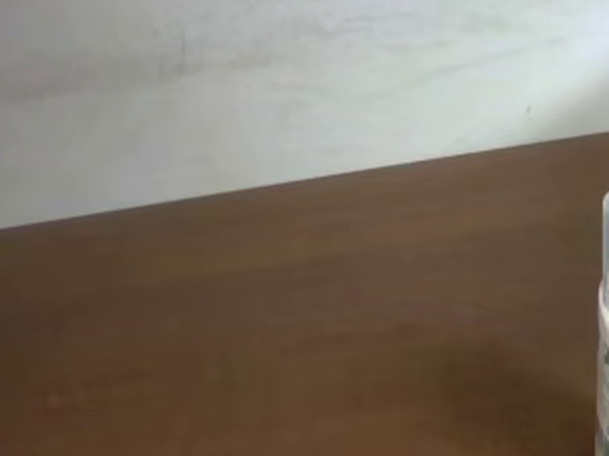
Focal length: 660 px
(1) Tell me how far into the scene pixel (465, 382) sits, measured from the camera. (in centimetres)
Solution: 34.6 centimetres
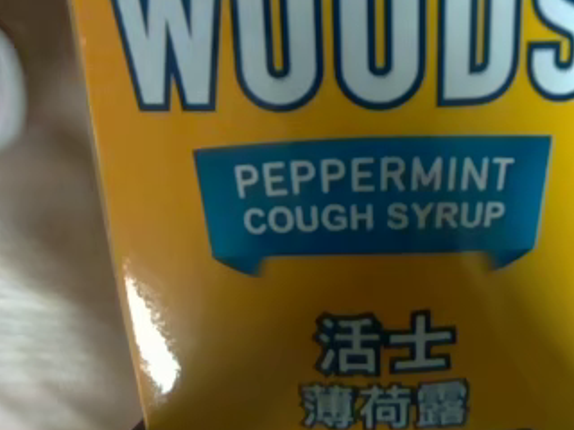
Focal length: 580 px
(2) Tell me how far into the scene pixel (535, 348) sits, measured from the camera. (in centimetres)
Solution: 6.1 centimetres
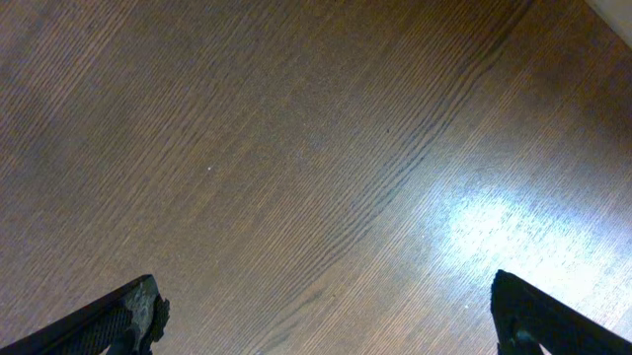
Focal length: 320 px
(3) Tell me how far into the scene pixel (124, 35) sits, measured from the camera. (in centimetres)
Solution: 26.0 centimetres
